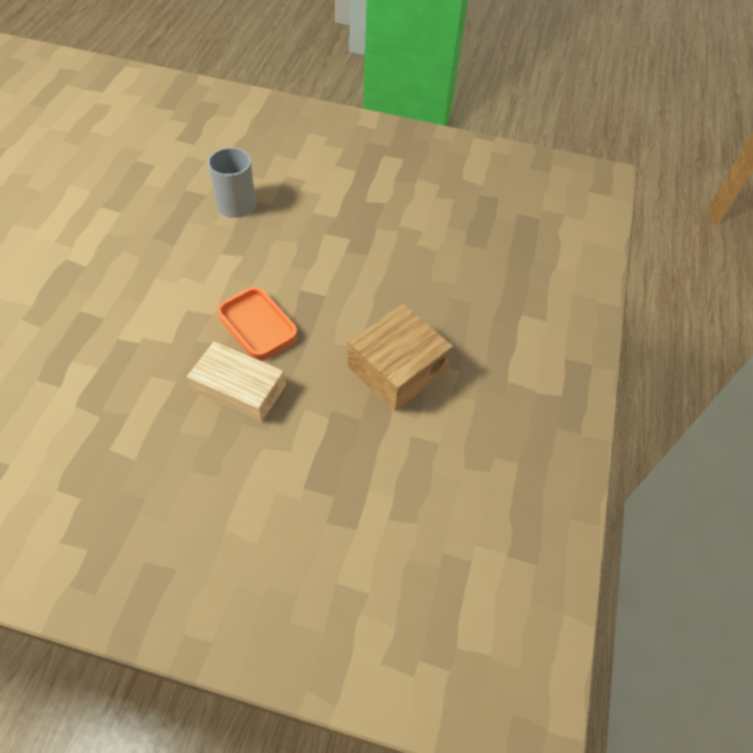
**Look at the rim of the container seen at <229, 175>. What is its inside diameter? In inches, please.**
About 1.7 inches.

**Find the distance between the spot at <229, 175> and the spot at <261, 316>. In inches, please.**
About 6.4 inches.

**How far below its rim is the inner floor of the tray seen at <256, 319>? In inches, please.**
About 0.3 inches.

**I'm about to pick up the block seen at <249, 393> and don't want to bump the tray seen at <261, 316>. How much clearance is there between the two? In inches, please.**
About 0.5 inches.

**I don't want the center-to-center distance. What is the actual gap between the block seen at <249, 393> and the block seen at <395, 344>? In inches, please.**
About 2.5 inches.

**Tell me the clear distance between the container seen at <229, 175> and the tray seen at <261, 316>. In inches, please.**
About 4.6 inches.

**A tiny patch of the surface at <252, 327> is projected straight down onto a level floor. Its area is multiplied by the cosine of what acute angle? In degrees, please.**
About 0 degrees.

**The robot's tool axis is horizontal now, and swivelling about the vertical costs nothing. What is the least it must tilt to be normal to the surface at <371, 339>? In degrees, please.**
About 90 degrees.

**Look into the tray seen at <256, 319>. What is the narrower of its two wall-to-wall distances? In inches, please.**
About 1.9 inches.

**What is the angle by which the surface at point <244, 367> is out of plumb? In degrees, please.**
About 90 degrees.

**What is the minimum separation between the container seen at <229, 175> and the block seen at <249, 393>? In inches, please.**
About 7.6 inches.

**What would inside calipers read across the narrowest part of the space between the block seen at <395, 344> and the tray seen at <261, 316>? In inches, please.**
About 2.4 inches.

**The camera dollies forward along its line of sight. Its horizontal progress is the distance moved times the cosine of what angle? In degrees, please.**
About 56 degrees.

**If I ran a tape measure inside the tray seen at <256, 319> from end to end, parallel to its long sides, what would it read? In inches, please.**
About 2.9 inches.

